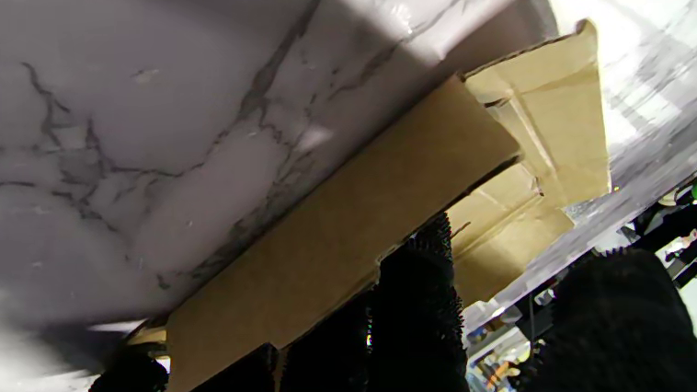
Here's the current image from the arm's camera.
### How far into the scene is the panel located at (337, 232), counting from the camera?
~10.5 cm

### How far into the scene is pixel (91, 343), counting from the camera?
~13.1 cm

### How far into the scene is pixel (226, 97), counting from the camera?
~8.5 cm

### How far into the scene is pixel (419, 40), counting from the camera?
~10.6 cm

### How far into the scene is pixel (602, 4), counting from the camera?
~14.2 cm

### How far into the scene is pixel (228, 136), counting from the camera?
~9.4 cm

